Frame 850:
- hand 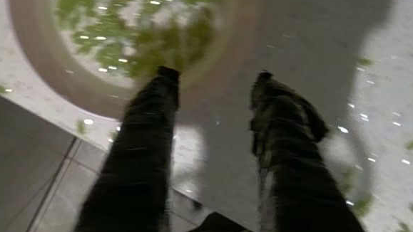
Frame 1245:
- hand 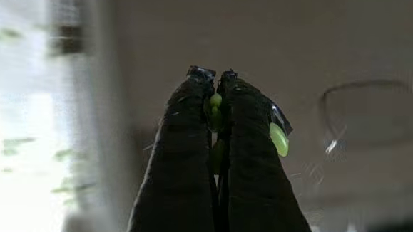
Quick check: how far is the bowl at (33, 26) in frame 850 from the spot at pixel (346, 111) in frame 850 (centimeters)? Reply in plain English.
Roughly 19.0 cm in a straight line.
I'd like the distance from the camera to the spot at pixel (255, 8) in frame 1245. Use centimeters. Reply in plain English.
28.6 cm from the camera.
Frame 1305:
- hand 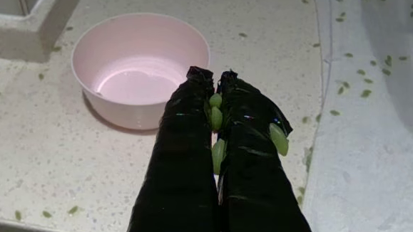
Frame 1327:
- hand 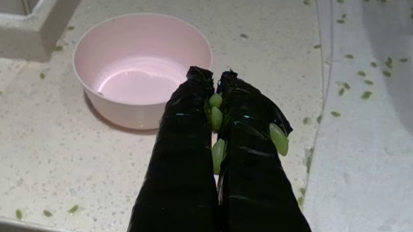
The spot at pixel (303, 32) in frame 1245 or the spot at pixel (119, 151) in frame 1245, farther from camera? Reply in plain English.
It would be the spot at pixel (303, 32) in frame 1245.
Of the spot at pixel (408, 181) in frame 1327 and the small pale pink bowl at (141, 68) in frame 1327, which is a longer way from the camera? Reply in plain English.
The small pale pink bowl at (141, 68) in frame 1327, it's more distant.
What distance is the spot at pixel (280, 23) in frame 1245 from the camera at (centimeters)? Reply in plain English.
About 28.9 cm from the camera.
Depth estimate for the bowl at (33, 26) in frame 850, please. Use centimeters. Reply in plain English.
I'd say 24.7 cm.
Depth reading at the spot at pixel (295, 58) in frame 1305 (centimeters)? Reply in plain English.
47.4 cm or so.
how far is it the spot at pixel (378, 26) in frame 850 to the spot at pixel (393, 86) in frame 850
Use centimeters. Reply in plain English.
About 3.7 cm, straight-line.
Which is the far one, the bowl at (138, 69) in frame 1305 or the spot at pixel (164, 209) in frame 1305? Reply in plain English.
It would be the bowl at (138, 69) in frame 1305.
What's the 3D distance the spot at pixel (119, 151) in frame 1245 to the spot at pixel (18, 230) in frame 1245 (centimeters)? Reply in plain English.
Approximately 18.8 cm.
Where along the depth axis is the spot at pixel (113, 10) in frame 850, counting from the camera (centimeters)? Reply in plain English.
About 26.6 cm from the camera.
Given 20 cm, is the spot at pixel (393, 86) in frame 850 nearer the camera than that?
No.
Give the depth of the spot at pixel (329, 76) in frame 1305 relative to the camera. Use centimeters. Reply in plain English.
It's 45.6 cm away.
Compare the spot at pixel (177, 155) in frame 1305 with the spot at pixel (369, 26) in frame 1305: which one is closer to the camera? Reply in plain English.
The spot at pixel (177, 155) in frame 1305 is nearer.
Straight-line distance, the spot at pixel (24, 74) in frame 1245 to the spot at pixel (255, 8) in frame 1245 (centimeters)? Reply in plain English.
I get 24.2 cm.
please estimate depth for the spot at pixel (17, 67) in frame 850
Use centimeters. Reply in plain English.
Approximately 27.1 cm.
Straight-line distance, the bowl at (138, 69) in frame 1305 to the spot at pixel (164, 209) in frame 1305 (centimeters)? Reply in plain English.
About 36.9 cm.
